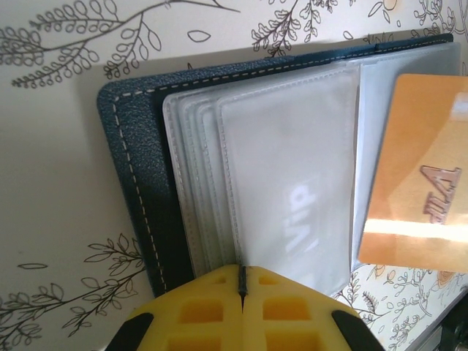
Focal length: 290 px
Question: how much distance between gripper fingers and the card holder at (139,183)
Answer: Roughly 4.7 cm.

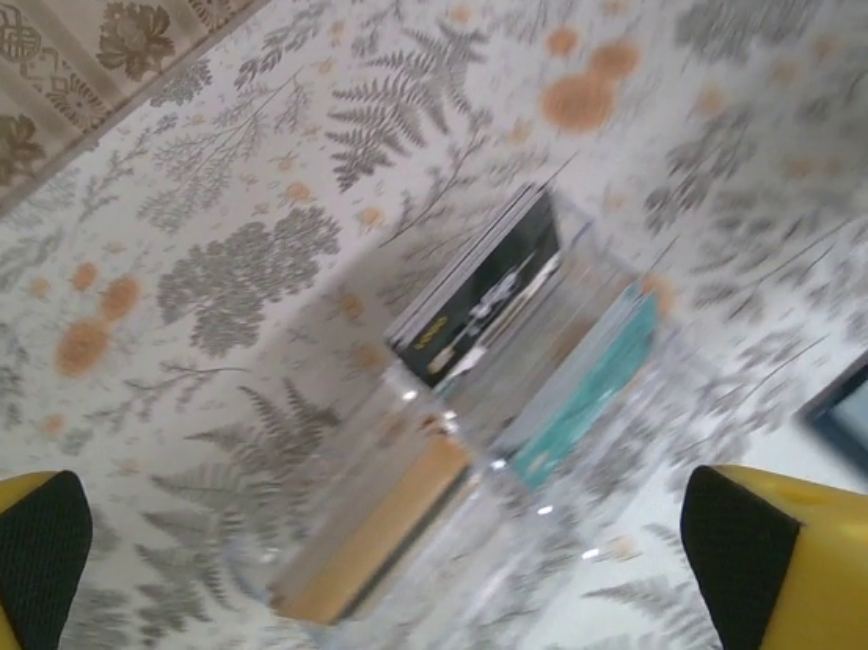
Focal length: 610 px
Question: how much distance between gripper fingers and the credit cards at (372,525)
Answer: Roughly 14.9 cm.

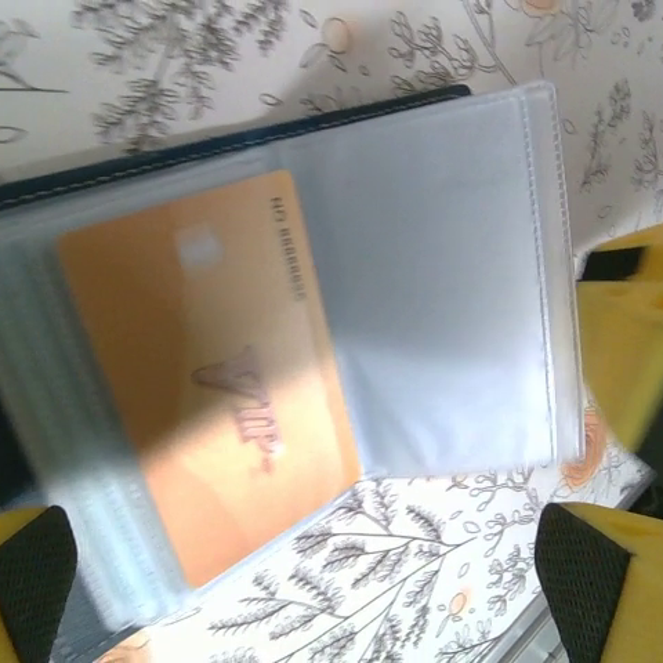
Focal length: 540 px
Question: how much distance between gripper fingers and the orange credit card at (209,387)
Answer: Roughly 4.0 cm.

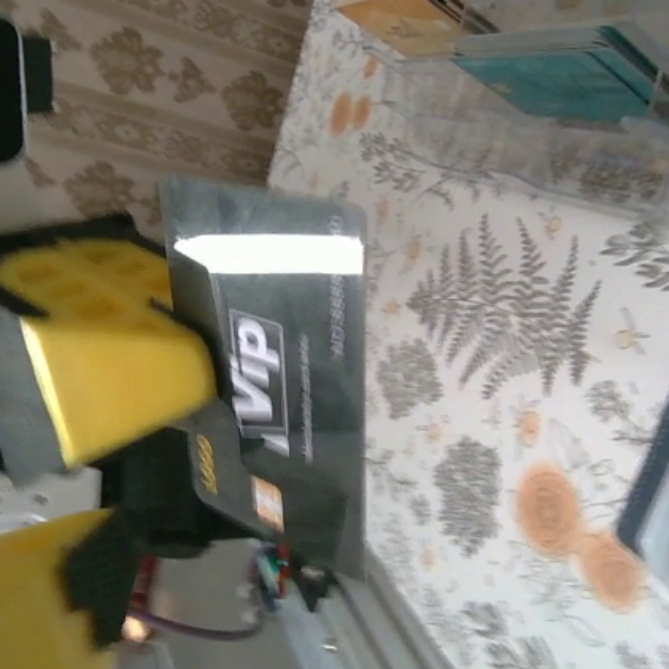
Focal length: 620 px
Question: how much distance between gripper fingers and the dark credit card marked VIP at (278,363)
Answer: Roughly 4.8 cm.

